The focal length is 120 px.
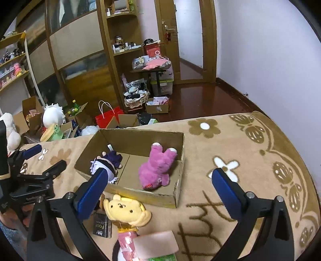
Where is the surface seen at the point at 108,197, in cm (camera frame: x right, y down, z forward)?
(-14.1, 17.4, 28.6)

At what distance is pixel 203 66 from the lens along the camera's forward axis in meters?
1.720

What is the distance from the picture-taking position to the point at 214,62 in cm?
165.9

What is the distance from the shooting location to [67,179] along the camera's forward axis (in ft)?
1.088

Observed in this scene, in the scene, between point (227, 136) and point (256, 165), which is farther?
point (227, 136)

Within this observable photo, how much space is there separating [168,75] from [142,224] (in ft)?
4.912

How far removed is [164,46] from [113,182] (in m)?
1.790

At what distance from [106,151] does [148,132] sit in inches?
6.55

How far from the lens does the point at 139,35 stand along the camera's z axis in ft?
3.534

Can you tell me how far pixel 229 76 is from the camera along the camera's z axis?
1.523 m

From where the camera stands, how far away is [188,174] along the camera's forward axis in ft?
1.011

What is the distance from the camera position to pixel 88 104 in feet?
4.432

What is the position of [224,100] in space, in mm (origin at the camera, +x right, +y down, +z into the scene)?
(874, -448, 1478)

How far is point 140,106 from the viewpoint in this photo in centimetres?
126.7

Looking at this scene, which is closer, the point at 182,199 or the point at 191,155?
the point at 182,199

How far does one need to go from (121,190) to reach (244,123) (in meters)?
0.477

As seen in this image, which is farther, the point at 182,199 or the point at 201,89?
the point at 201,89
